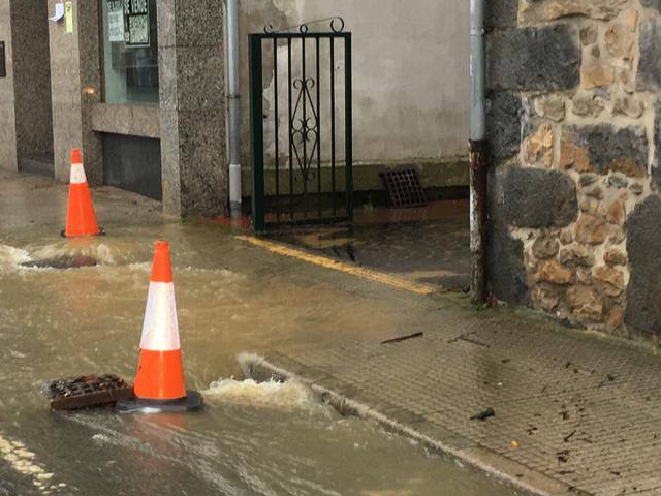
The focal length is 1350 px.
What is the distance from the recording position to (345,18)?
13.3 m

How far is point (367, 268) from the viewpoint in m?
10.3

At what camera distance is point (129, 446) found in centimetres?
587

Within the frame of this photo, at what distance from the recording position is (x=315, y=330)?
8133mm

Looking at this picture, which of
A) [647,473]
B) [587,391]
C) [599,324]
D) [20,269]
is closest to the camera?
[647,473]

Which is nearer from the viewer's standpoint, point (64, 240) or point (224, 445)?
point (224, 445)

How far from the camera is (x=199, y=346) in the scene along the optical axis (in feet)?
25.7

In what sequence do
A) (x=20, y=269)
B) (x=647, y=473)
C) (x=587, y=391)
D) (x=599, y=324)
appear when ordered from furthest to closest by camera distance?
1. (x=20, y=269)
2. (x=599, y=324)
3. (x=587, y=391)
4. (x=647, y=473)

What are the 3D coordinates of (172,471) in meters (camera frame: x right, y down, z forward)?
(-0.65, 0.92, 5.53)

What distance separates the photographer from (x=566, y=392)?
6630mm

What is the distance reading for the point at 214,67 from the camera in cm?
1299

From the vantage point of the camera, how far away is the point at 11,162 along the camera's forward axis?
18.9m

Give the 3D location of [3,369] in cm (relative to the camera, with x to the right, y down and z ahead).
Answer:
(-178, 66, 723)

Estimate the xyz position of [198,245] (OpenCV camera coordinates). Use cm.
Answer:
(-111, -2, 1144)

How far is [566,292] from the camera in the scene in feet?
26.7

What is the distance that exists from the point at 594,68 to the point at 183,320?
287 centimetres

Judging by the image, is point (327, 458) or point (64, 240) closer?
point (327, 458)

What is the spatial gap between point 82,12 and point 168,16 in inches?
124

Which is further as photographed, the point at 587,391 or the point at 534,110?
the point at 534,110

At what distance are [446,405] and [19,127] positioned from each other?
527 inches

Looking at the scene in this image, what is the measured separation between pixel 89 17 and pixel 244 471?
10982 millimetres

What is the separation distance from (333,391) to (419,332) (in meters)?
1.49

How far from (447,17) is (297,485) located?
9.10 metres
